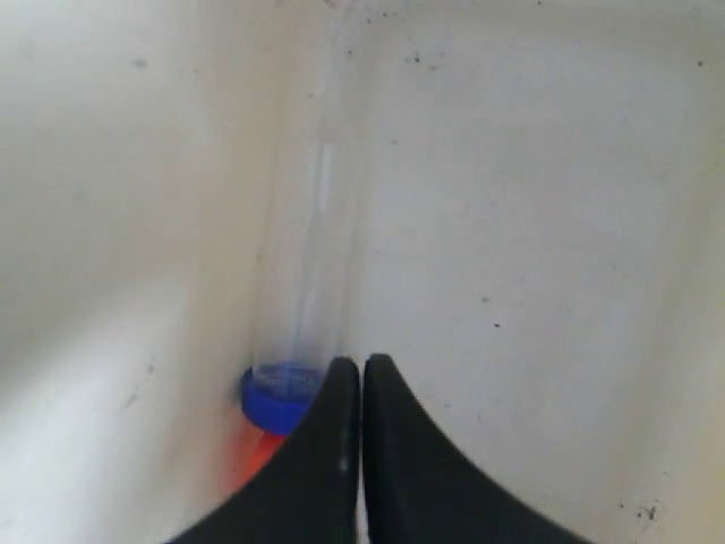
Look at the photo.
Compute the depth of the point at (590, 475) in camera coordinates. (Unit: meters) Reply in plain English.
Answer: About 0.192 meters.
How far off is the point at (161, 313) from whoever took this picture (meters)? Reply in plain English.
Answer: Its depth is about 0.158 meters.
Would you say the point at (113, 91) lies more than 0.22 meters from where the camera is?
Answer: No
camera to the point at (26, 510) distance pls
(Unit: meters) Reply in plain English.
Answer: Depth: 0.125 meters.
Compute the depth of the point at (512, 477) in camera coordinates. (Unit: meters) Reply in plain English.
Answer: Its depth is about 0.201 meters.
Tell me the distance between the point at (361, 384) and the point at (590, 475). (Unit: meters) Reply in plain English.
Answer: Close to 0.129 meters.
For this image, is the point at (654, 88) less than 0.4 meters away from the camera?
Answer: Yes
